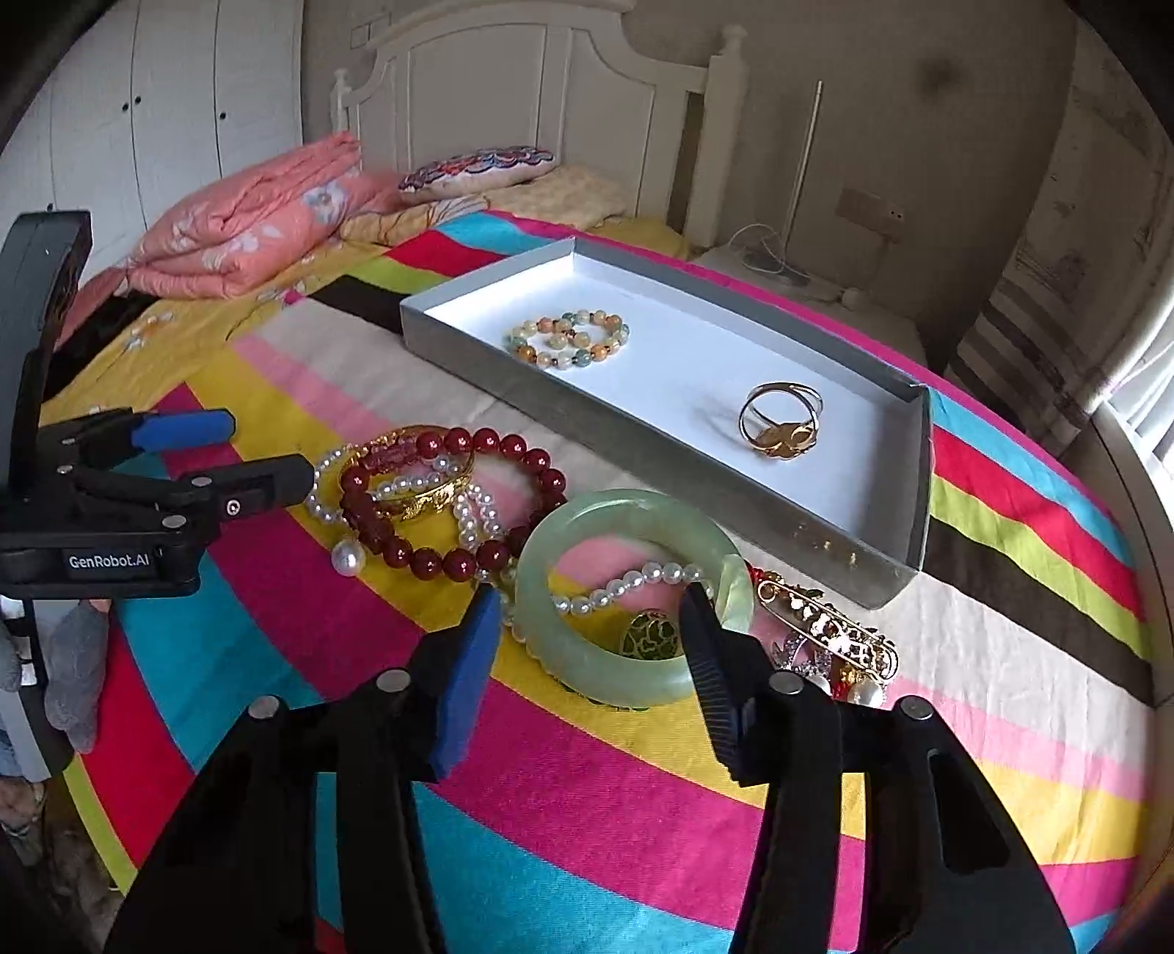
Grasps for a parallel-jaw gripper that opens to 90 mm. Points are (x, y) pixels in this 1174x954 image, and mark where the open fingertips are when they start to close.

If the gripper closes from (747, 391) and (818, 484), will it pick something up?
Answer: Yes

